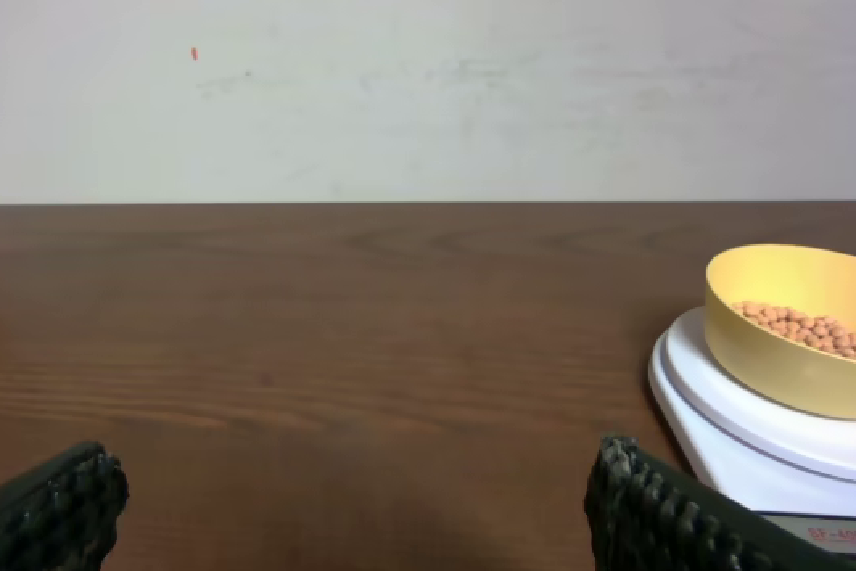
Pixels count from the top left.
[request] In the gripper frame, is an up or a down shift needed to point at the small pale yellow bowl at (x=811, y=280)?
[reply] Down
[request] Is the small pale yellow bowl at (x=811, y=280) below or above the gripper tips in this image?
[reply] Above
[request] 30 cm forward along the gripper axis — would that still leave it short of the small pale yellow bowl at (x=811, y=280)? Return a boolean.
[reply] False
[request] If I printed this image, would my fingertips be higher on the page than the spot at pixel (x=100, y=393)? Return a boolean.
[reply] False
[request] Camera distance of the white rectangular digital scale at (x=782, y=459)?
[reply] ~25.4 cm
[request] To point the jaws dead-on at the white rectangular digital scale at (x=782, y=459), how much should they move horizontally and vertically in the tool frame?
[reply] Right by 20.9 cm, down by 11.5 cm
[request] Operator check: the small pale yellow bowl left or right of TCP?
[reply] Right
